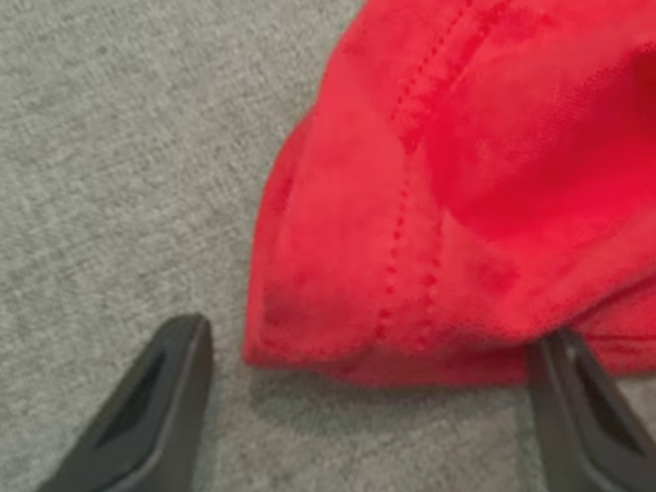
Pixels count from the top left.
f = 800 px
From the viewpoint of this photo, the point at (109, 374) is 10 cm away.
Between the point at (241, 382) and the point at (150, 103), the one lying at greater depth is the point at (150, 103).
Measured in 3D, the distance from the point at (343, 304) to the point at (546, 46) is 5 cm.
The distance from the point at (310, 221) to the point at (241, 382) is 2 cm.
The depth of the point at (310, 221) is 10 cm.
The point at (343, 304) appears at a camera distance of 9 cm.
